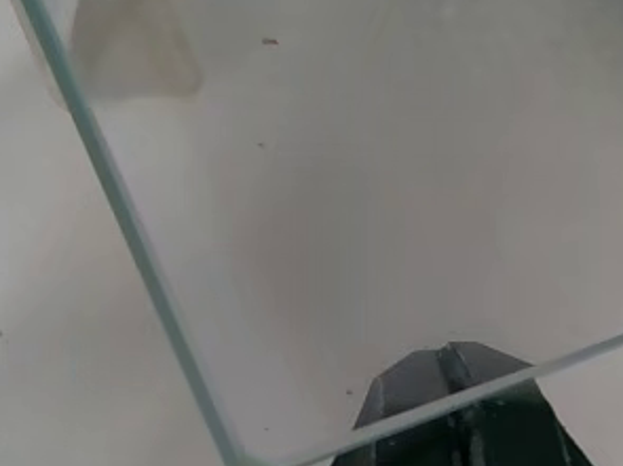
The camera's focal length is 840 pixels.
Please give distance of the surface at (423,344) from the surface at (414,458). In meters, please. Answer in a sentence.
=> It's about 0.02 meters.
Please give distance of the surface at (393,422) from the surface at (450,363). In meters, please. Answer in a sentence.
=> It's about 0.01 meters.
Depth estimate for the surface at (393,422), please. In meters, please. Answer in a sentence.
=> The camera is 0.07 meters from the surface at (393,422).
